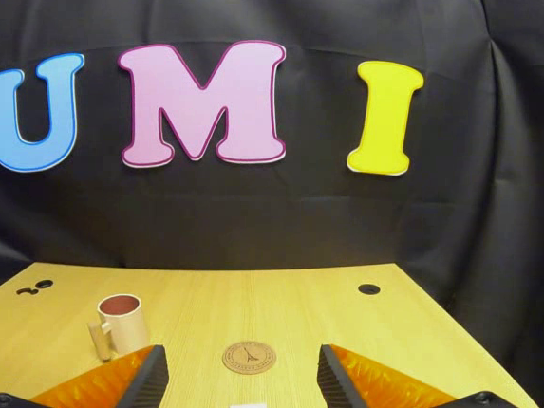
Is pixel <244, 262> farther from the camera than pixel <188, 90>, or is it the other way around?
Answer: pixel <244, 262>
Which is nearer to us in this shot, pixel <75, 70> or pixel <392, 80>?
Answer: pixel <75, 70>
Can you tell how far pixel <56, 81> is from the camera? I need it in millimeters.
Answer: roughly 525 millimeters
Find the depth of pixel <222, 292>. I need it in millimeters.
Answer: roughly 684 millimeters
